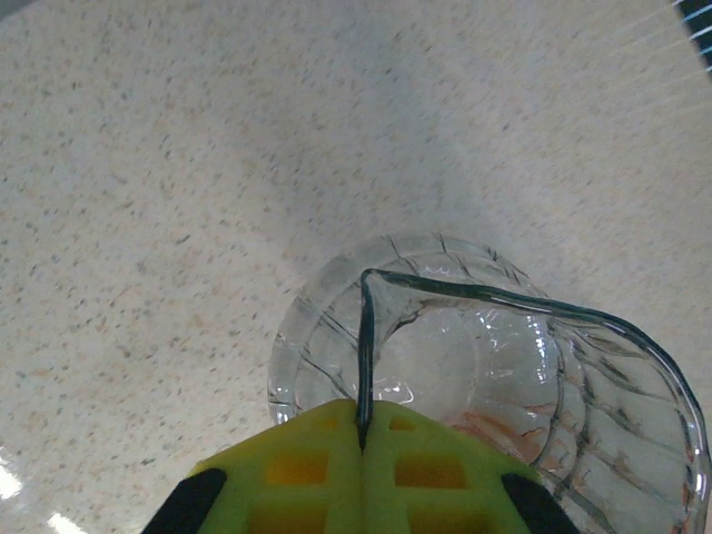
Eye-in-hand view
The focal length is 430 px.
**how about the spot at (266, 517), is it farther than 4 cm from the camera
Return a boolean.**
true

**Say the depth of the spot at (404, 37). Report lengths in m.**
0.290 m

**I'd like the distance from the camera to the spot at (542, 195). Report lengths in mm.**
337 mm

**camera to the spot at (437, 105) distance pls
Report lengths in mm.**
300 mm

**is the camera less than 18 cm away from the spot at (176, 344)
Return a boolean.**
false

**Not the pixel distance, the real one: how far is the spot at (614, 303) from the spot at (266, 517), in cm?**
38.9 cm

